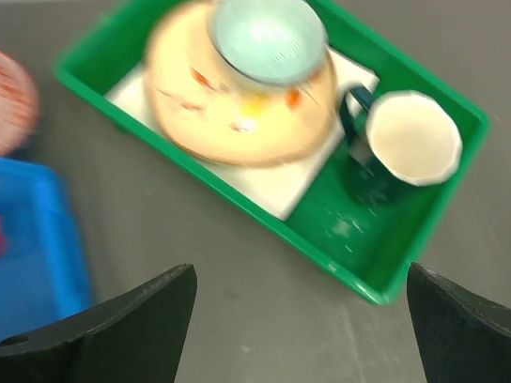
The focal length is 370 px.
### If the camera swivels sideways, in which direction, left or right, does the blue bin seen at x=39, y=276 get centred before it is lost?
left

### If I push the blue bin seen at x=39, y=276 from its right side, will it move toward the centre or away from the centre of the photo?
away from the centre

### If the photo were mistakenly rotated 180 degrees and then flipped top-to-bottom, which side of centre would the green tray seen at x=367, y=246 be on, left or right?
left

